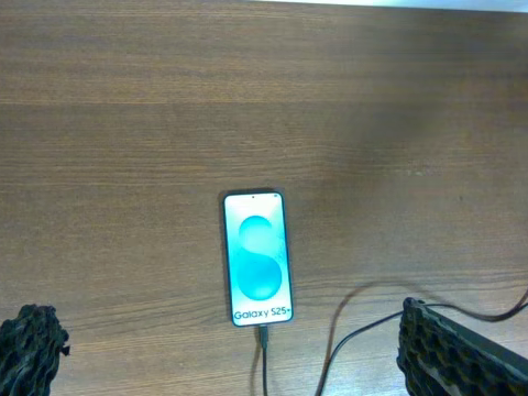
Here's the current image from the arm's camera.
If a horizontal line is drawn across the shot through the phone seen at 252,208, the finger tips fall below it.
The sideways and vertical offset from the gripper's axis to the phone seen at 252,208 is 24 mm right and 134 mm down.
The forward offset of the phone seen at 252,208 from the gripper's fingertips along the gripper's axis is 322 mm.
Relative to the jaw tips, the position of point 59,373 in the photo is lower.
